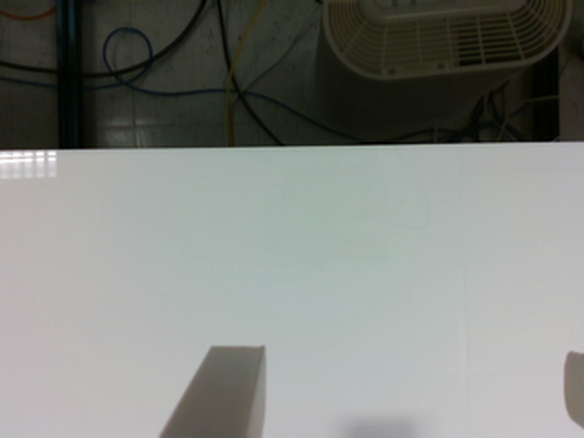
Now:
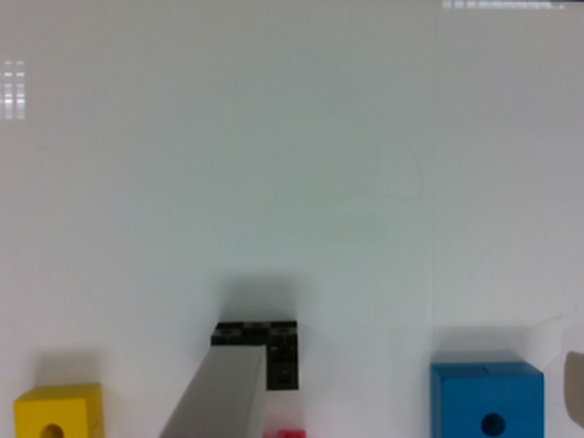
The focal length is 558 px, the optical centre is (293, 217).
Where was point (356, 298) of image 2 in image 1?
out of view
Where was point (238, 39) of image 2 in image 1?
[351, 188]
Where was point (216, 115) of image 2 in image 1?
[331, 262]
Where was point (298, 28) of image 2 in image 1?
[409, 176]
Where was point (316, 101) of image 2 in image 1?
[429, 245]
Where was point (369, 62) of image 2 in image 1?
[480, 207]
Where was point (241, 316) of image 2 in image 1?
out of view
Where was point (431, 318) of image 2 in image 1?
out of view
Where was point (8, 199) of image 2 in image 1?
[131, 350]
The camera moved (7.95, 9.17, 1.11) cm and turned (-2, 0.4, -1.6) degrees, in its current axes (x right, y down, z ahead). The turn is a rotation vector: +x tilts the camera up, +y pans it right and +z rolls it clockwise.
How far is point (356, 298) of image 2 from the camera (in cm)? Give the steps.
Match in image 1: out of view, so can't triangulate
Depth ~ 40.6 cm
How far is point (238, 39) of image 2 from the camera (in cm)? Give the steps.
Match in image 1: (351, 188)
Lens distortion: small
With the camera's turn undone = (351, 188) rotated by (2, -0.4, 1.6) degrees = (348, 170)
Parallax in y = 170 - 39 = 131 px
Pixels from centre = 170 - 217 = -47 px
Depth = (focal length * move down - pixels from centre * move ahead) / parallax = (558 * 9.17 - (-47) * 1.11) / 131 = (5116.86 - (-52.17)) / 131 = 5169.03 / 131 = 39.5 cm
